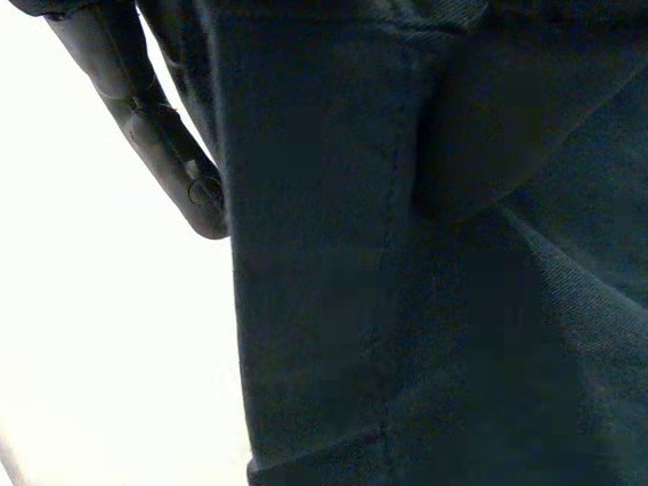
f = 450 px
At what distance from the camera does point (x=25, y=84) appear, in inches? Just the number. 32.3
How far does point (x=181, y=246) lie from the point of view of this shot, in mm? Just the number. 775
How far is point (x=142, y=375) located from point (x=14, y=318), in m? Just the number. 0.224
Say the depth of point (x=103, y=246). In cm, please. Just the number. 75.7
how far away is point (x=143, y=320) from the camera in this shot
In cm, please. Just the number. 73.8
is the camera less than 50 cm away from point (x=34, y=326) no
